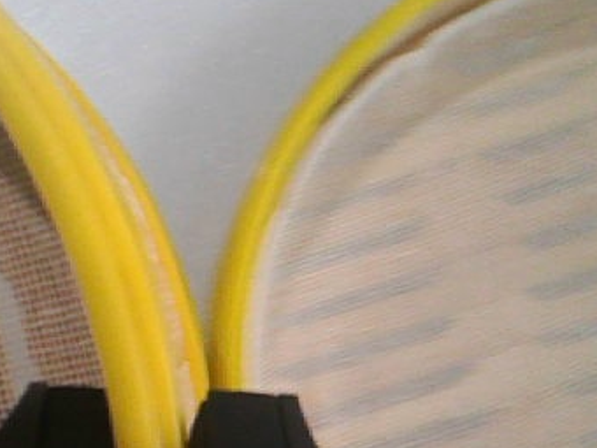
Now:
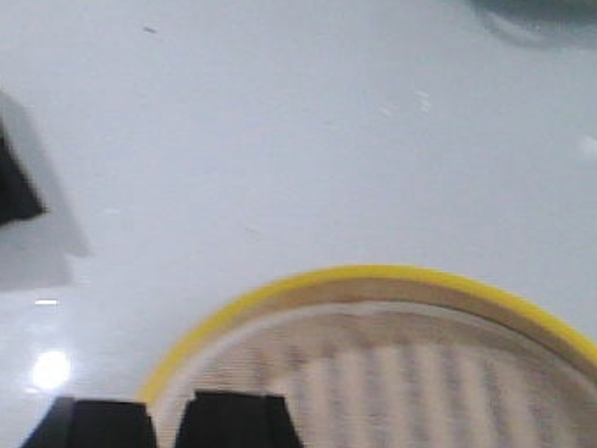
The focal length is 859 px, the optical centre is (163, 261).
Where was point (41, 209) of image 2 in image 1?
out of view
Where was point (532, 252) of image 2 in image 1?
out of view
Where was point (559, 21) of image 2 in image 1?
out of view
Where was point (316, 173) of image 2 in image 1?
out of view
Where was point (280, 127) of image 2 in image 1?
out of view
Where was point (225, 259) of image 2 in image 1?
out of view
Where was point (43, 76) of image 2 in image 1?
out of view
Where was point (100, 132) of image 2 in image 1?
out of view
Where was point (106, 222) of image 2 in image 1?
out of view
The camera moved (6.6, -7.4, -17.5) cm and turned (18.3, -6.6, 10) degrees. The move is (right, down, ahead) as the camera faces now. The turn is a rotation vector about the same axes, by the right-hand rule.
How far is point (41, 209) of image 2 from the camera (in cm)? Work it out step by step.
Match in image 1: out of view, so can't triangulate
Depth by eye ≈ 53.7 cm
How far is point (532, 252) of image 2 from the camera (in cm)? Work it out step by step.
Match in image 1: out of view, so can't triangulate
Depth by eye ≈ 47.5 cm
